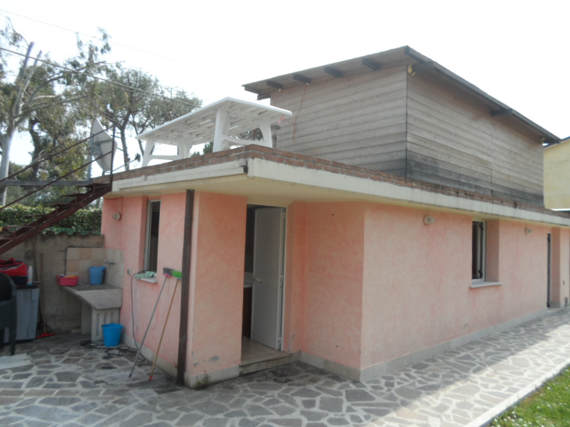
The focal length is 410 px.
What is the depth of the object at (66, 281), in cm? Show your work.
Endpoints: (57, 280), (78, 280)
Actual size ~ 33.9 cm
Size in the image = 78 - 57 = 21 px
Distance = focal length * actual size / size in the image = 410 * 33.9 / 21 = 661.9 cm
